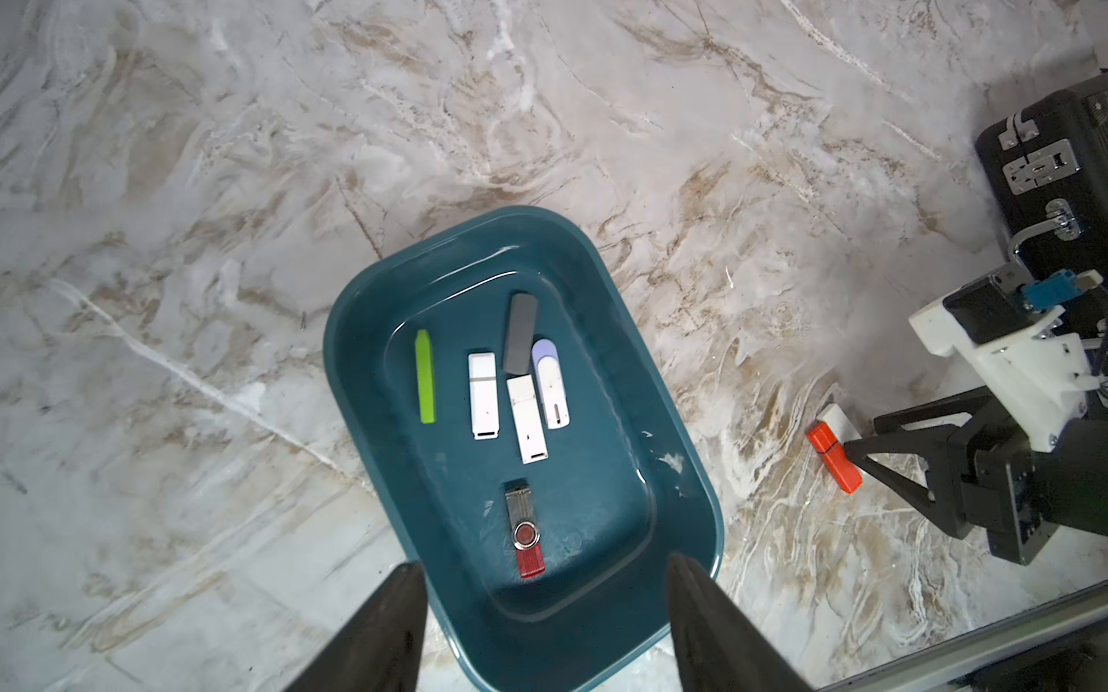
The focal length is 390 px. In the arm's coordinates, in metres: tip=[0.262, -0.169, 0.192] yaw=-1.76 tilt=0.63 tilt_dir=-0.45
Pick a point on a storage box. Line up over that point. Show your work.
Storage box: pixel (599, 466)
Where the gripper would land: (502, 470)
Offset right in the picture: about 0.070 m
Offset up in the picture: about 0.001 m
Picture right, in the arm's axes = (cos(yaw), sin(yaw)) = (cos(-1.76), sin(-1.76)) = (-0.188, -0.982)
Picture up, in the arm's axes = (-sin(yaw), cos(yaw)) = (0.982, -0.188)
Move = offset right * picture right + offset up * picture up = 0.070 * (-0.188, -0.982) + 0.001 * (0.982, -0.188) = (-0.012, -0.069) m
Goal = tip + move = (0.262, -0.169) + (-0.012, -0.069) = (0.250, -0.238) m
Distance to move = sqrt((-0.012)^2 + (-0.069)^2) = 0.070 m
Lined up already (within 0.02 m)? 0.070 >= 0.02, so no
